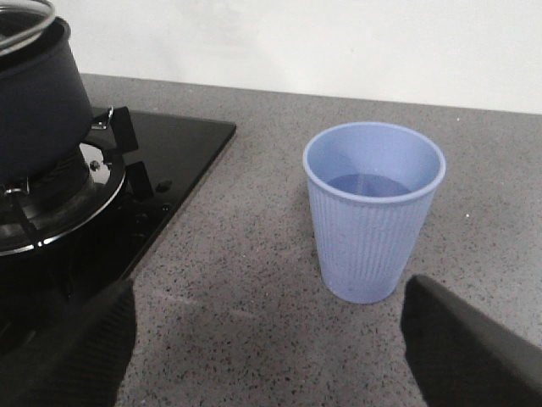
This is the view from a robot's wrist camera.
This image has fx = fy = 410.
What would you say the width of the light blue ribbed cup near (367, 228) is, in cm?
Best guess: 7.1 centimeters.

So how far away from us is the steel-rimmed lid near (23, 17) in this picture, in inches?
Approximately 14.1 inches.

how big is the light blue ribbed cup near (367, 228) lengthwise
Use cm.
Roughly 11.9 centimeters at its longest.

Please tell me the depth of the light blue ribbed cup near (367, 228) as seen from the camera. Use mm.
That's 232 millimeters.

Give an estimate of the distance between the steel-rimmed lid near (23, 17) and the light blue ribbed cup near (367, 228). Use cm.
34.0 centimeters or so.

